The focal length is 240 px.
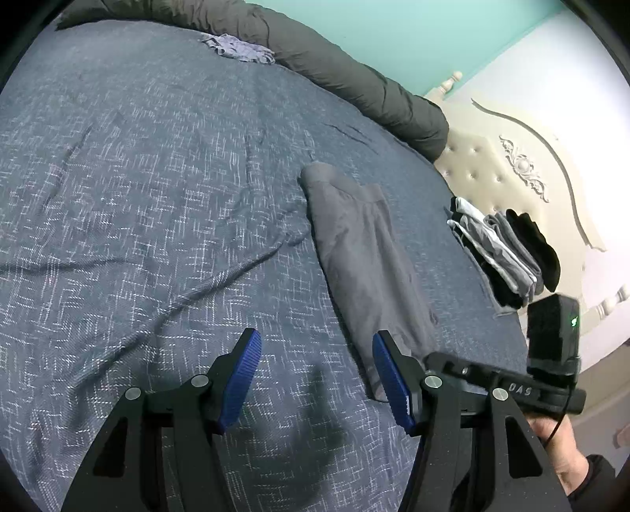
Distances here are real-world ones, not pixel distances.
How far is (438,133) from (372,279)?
102.5 centimetres

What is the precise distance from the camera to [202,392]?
2.66 inches

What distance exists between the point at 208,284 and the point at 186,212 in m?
0.063

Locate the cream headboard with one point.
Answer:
(524, 166)

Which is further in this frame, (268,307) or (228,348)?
(268,307)

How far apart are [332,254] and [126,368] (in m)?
0.201

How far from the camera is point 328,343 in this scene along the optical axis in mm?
198

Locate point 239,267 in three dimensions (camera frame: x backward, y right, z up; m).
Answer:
(-0.178, -0.057, 0.002)

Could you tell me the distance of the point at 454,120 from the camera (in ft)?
3.069

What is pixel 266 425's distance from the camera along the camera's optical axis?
0.423 ft

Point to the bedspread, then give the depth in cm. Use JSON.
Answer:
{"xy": [138, 197], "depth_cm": 14.5}

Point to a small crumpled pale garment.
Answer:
(240, 49)

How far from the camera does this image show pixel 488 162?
80.6 centimetres

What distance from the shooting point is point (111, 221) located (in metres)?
0.124

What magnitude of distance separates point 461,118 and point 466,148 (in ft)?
0.648

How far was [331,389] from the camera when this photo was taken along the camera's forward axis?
0.174 metres

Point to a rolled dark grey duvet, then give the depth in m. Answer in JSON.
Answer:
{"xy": [347, 79], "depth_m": 0.680}

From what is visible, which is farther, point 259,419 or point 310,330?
point 310,330

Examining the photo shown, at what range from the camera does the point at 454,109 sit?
3.047 feet

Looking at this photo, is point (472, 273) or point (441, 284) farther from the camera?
point (472, 273)

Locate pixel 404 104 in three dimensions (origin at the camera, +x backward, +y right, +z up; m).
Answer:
(-0.799, 0.374, 0.690)
